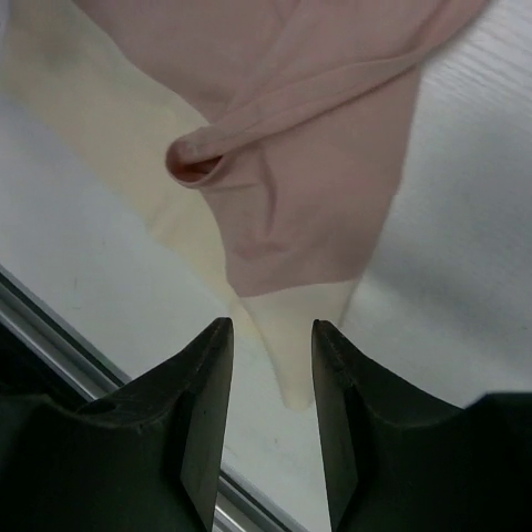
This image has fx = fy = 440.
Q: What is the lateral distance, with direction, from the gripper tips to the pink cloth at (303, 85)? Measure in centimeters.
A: From here, 1.6cm to the right.
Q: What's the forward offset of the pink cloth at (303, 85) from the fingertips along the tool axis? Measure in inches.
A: 4.0in forward.
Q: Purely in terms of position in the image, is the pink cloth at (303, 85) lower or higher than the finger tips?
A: In the image, the pink cloth at (303, 85) appears higher than the finger tips.
